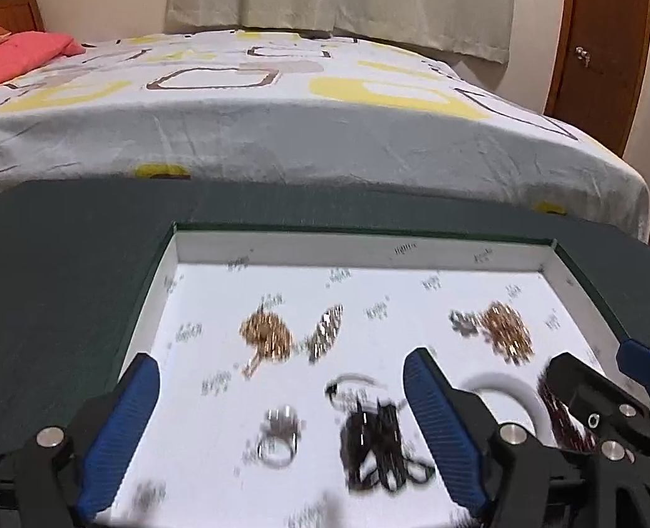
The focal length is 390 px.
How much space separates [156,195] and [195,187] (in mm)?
48

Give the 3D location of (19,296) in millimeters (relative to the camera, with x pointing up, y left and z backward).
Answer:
(-27, 237, -229)

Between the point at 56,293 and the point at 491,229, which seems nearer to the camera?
the point at 56,293

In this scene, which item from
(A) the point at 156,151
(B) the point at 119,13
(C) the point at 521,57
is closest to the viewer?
(A) the point at 156,151

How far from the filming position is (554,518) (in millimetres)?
144

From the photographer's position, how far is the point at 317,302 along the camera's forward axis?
0.259m

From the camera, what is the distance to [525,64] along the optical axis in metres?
1.647

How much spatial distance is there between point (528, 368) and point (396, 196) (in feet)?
0.890

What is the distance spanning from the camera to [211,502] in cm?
14.4

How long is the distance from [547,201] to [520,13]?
168.0 centimetres

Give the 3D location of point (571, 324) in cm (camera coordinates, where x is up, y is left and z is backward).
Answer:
(-5.0, -20.4, -26.5)

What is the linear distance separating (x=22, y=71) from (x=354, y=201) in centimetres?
119.6

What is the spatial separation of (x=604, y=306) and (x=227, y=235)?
0.967ft

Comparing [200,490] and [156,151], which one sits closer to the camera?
[200,490]

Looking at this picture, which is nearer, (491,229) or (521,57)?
(491,229)

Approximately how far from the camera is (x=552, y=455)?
0.071 m

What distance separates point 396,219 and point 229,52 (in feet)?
2.604

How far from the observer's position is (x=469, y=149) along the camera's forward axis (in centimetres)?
46.9

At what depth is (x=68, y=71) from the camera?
747 mm

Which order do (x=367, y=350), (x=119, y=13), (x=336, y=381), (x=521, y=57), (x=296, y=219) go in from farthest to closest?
1. (x=521, y=57)
2. (x=119, y=13)
3. (x=296, y=219)
4. (x=367, y=350)
5. (x=336, y=381)

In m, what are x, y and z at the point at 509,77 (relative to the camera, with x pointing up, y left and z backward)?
(0.974, -1.008, -1.697)

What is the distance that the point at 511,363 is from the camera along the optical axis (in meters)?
0.232

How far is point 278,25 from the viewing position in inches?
57.79
